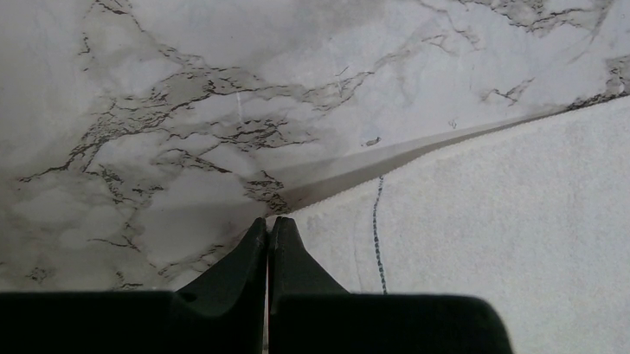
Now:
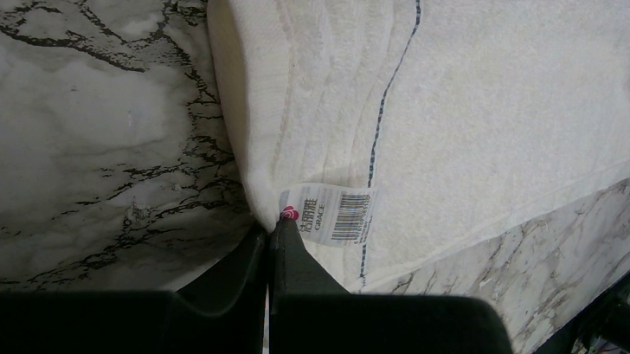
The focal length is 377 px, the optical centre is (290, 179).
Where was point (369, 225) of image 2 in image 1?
out of view
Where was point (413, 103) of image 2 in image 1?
out of view
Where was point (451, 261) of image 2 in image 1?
out of view
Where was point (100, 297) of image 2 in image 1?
on the gripper
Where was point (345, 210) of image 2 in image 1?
out of view
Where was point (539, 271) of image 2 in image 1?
out of view
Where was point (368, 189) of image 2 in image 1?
out of view
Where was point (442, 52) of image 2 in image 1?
hidden
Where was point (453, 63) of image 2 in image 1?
hidden
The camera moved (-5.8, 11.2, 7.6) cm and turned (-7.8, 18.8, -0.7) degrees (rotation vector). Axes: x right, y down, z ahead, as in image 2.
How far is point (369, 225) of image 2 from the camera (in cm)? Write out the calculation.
Match in image 1: out of view, so can't triangulate
Depth ≈ 18.2 cm
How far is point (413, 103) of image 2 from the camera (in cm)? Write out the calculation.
Match in image 1: out of view, so can't triangulate
Depth ≈ 16.7 cm
